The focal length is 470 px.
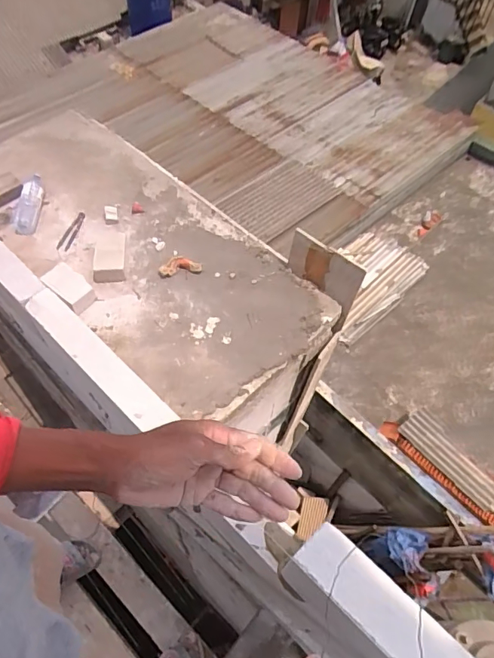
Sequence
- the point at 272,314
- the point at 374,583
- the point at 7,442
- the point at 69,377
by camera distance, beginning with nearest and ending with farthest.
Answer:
the point at 7,442 → the point at 374,583 → the point at 69,377 → the point at 272,314

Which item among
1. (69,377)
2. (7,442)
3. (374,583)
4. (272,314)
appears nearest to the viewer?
(7,442)

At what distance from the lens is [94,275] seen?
1900mm

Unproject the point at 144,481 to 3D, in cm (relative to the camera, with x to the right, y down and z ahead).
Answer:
(-8.8, 13.0, 38.4)

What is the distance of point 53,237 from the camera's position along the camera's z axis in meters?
2.036

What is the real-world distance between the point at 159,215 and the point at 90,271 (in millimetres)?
436

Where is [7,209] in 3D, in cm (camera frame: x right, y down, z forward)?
(-109.1, -54.2, 209.8)

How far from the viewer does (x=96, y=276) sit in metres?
1.908

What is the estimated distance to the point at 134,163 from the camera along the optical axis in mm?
2233

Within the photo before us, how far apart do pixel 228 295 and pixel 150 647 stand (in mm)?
1233

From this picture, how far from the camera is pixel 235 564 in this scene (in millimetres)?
1013

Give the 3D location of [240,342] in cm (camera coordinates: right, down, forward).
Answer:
(-2.7, 5.3, 177.3)

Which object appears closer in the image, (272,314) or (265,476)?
(265,476)

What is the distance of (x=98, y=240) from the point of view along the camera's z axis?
79.27 inches

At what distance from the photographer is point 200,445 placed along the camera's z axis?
0.385 meters

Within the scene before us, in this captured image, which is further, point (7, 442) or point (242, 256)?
point (242, 256)

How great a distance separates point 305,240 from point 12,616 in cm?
165.9

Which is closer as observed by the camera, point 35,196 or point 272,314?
point 272,314

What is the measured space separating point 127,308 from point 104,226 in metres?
0.458

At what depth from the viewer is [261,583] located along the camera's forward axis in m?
0.961

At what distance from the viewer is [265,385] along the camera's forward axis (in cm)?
171.6

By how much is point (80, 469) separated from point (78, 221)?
75.12 inches

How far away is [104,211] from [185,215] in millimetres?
365
